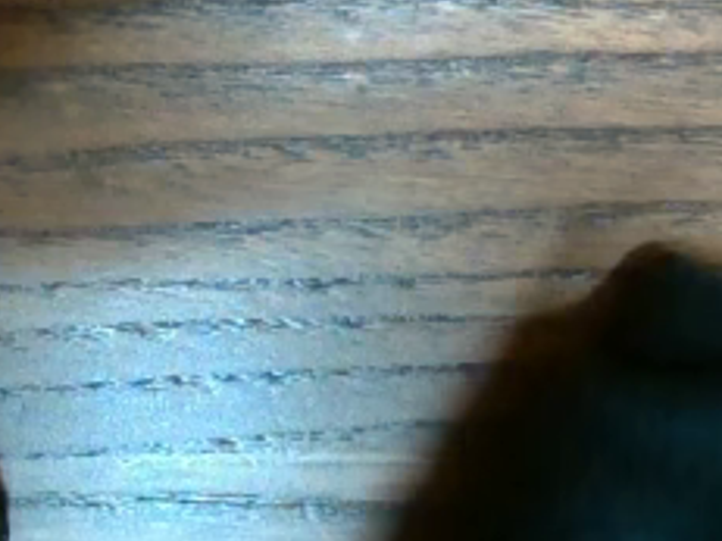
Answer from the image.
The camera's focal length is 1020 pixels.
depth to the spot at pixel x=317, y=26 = 0.08 m.
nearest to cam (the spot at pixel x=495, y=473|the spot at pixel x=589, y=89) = The spot at pixel x=589, y=89.
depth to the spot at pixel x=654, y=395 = 0.11 m.
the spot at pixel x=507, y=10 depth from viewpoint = 0.08 m.
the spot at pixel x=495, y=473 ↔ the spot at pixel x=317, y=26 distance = 0.05 m.
